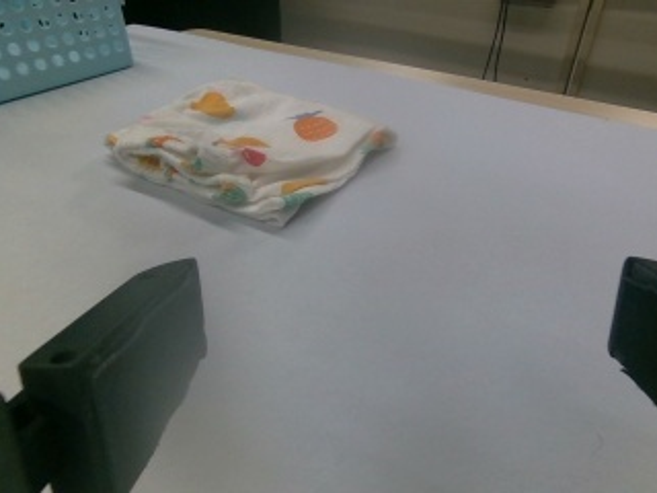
| pixel [442, 163] or pixel [321, 99] nearer camera | Pixel [442, 163] |
| pixel [7, 173]–pixel [253, 77] distance | 225 millimeters |
| lens-to-pixel [253, 77] distance | 440 millimeters |
| pixel [530, 378] depth value | 161 millimeters |
| sensor-to-pixel [530, 179] distance | 272 millimeters |
| measured depth of pixel [514, 226] | 235 millimeters |
| pixel [530, 378]–pixel [321, 99] distance | 299 millimeters |
| 3D dist pixel [442, 163] to pixel [530, 179] | 57 millimeters |
